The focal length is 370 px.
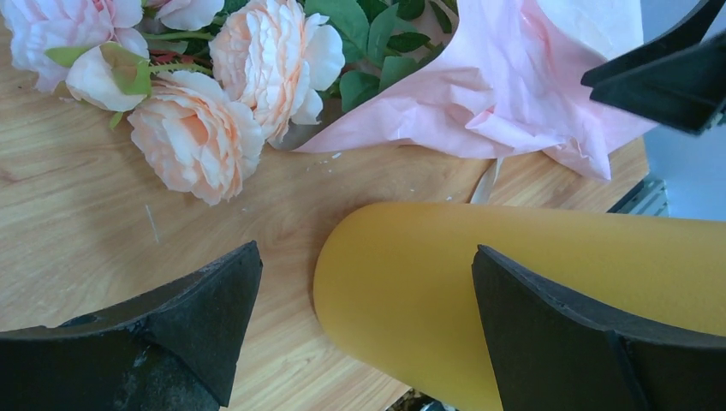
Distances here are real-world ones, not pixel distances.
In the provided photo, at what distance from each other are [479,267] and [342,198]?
16.0 centimetres

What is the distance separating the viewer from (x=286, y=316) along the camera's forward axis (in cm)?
25.9

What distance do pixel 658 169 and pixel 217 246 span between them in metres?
0.771

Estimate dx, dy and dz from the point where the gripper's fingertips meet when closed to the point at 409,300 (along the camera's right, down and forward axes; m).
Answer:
(0.021, 0.028, 0.033)

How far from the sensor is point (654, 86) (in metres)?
0.282

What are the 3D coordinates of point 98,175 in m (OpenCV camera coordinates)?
(-0.147, -0.018, 0.198)

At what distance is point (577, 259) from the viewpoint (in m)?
0.132

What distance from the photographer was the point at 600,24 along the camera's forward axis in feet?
1.517

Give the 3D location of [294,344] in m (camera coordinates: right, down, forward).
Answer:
(-0.053, 0.096, 0.262)

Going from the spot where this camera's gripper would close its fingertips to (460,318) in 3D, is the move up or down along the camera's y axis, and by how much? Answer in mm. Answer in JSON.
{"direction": "down", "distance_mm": 29}

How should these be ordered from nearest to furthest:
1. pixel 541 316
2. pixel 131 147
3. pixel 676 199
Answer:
pixel 541 316 → pixel 131 147 → pixel 676 199

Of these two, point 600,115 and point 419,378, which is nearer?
point 419,378

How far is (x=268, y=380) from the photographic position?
251 millimetres

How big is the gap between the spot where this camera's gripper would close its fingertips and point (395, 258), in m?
0.054

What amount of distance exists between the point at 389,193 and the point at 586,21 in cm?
36.3

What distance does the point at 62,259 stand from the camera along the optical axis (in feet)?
0.622

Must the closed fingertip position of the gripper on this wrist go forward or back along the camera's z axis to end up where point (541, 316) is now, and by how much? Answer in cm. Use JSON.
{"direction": "back", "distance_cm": 5.8}

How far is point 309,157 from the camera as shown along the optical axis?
0.270m

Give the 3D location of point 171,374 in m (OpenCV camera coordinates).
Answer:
(-0.044, 0.037, 0.082)

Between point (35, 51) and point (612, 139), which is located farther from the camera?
point (612, 139)

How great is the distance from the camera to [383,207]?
0.844ft

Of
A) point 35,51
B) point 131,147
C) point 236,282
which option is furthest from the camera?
point 131,147

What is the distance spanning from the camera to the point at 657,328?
73 mm

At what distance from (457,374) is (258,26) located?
18.1 centimetres

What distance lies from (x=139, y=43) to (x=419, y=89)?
0.143 m

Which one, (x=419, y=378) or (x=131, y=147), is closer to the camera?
(x=419, y=378)

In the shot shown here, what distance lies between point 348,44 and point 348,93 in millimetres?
29
